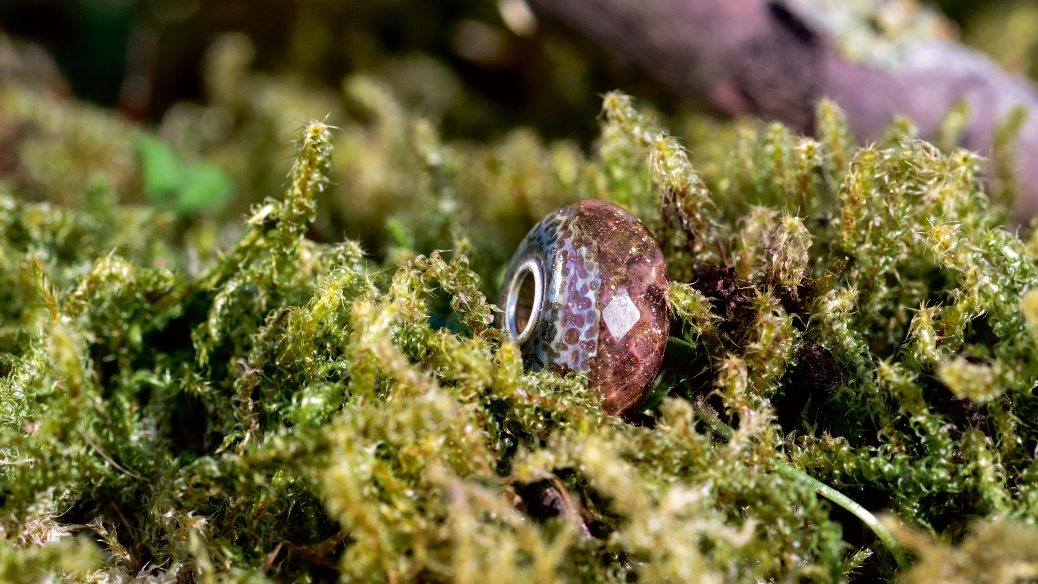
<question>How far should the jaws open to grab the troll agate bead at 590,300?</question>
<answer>0.010 m.</answer>
